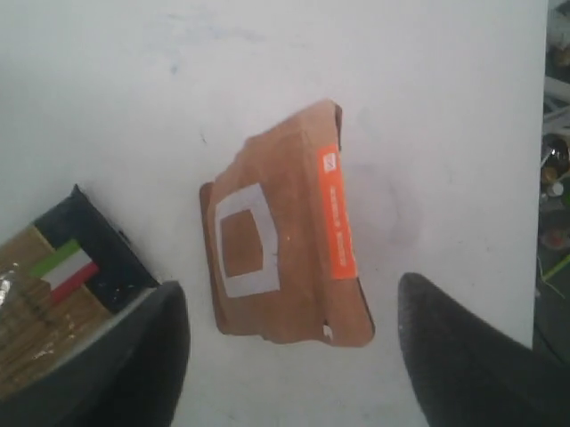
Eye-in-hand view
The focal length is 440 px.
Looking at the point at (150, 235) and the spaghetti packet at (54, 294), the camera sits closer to the spaghetti packet at (54, 294).
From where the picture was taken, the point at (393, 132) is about 436 mm away.
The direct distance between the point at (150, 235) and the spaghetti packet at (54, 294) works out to 79 mm.
